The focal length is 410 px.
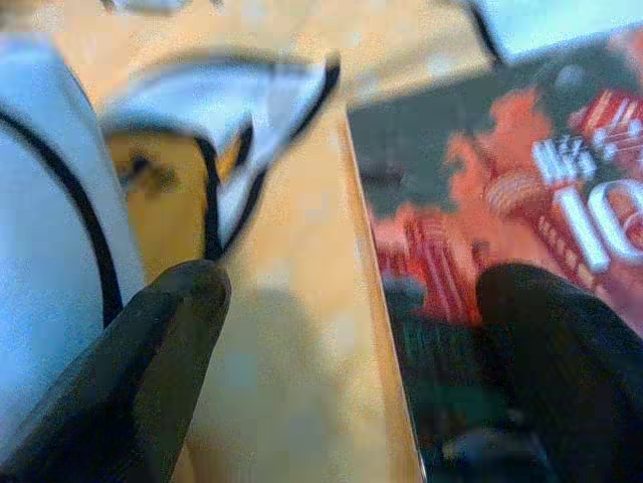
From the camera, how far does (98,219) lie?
0.274 ft

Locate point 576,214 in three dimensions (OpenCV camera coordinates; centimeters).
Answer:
(7.3, -0.7, 11.8)

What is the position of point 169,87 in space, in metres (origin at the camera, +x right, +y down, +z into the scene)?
(-0.074, -0.071, 0.187)

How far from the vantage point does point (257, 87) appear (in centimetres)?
17.8

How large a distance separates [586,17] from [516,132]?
7.1cm

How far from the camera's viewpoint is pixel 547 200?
4.82 inches

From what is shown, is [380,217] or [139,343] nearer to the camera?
[139,343]

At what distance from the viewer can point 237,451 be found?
0.11 metres

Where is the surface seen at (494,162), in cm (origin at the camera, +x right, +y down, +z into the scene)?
(5.5, -2.5, 13.3)

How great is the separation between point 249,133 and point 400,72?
67 millimetres

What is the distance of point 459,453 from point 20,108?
0.410 feet

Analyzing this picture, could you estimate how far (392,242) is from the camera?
5.03 inches

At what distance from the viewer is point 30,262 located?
0.07m

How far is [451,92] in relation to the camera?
6.10 inches

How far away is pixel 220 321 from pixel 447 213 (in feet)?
0.25

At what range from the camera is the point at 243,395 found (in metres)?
0.12

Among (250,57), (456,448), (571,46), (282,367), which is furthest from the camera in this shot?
(250,57)

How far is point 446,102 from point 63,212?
13.0cm

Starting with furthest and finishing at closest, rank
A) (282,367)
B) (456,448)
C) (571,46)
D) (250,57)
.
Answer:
(250,57), (571,46), (282,367), (456,448)

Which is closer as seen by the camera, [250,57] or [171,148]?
[171,148]

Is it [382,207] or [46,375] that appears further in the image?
[382,207]

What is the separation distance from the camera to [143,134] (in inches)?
6.59

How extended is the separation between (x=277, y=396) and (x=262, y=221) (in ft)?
0.20
